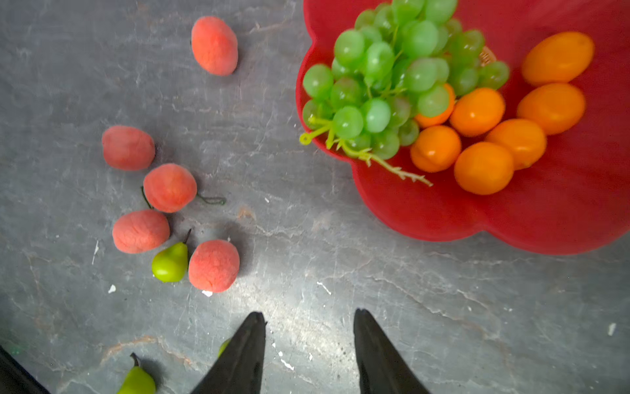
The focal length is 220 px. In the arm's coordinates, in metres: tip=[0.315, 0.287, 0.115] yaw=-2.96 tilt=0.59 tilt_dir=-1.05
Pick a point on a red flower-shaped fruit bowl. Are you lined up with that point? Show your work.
Red flower-shaped fruit bowl: pixel (511, 218)
Going straight down, the gripper lands at: (331, 266)
Error right in the image ≈ 0.118 m
Error up in the image ≈ 0.040 m
Image right, in the arm's axes = (cos(yaw), sin(yaw)) = (cos(-2.96), sin(-2.96)) = (-0.984, -0.181)
Image up, in the arm's axes = (-sin(yaw), cos(yaw)) = (0.181, -0.984)
Move = error right × image right + error up × image up = 0.118 × (-0.984, -0.181) + 0.040 × (0.181, -0.984) = (-0.109, -0.061) m
Target = tip + move = (0.315, 0.287) + (-0.109, -0.061) = (0.206, 0.226) m
Length of the move = √((-0.109)² + (-0.061)²) = 0.125 m
Lined up (within 0.02 m)? 0.125 ≥ 0.02, so no
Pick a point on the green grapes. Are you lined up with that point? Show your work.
Green grapes: pixel (381, 78)
Going straight down, the gripper lands at: (331, 266)
Error right in the image ≈ 0.039 m
Error up in the image ≈ 0.119 m
Image right, in the arm's axes = (cos(yaw), sin(yaw)) = (cos(-2.96), sin(-2.96)) = (-0.984, -0.181)
Image up, in the arm's axes = (-sin(yaw), cos(yaw)) = (0.181, -0.984)
Move = error right × image right + error up × image up = 0.039 × (-0.984, -0.181) + 0.119 × (0.181, -0.984) = (-0.017, -0.124) m
Target = tip + move = (0.315, 0.287) + (-0.017, -0.124) = (0.298, 0.163) m
Length of the move = √((-0.017)² + (-0.124)²) = 0.125 m
Lined up (within 0.02 m)? 0.125 ≥ 0.02, so no
